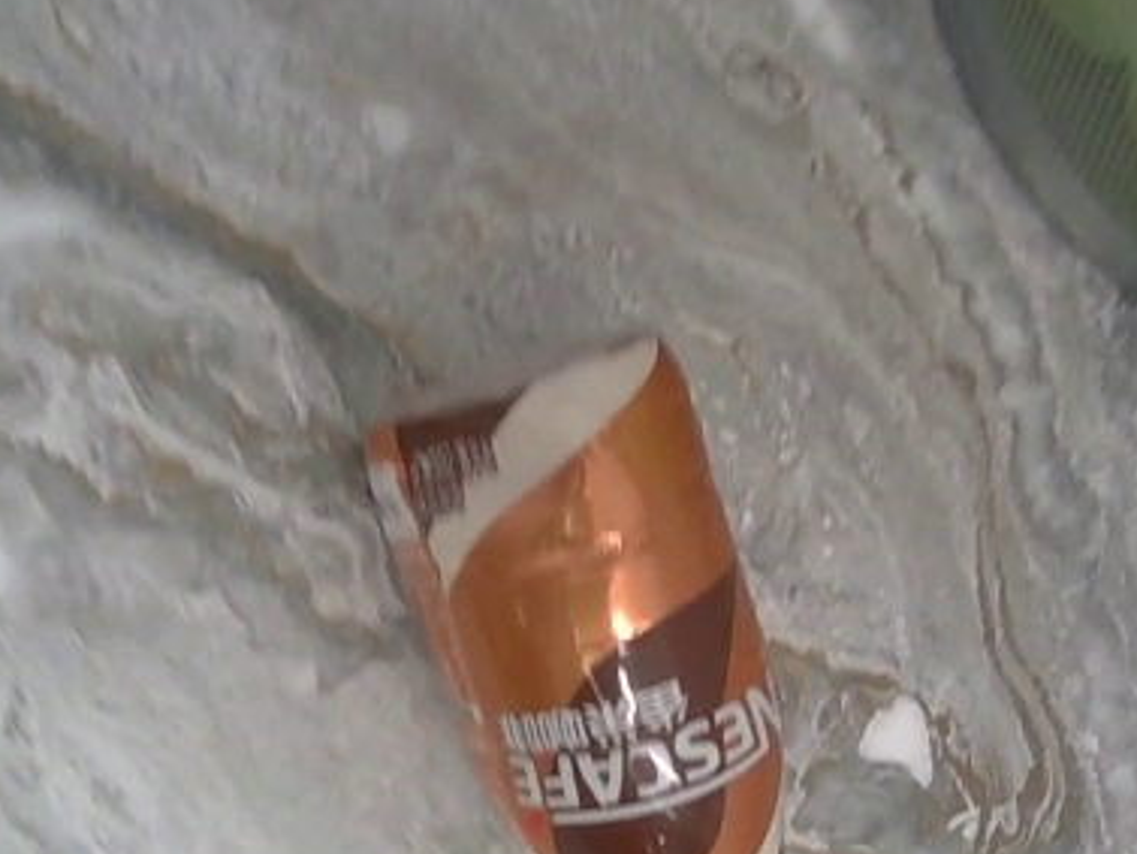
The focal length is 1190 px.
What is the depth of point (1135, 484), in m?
0.311
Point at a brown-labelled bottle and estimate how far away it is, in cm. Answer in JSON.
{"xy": [547, 505], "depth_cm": 18.8}
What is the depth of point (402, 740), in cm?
23.7
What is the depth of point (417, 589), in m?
0.212
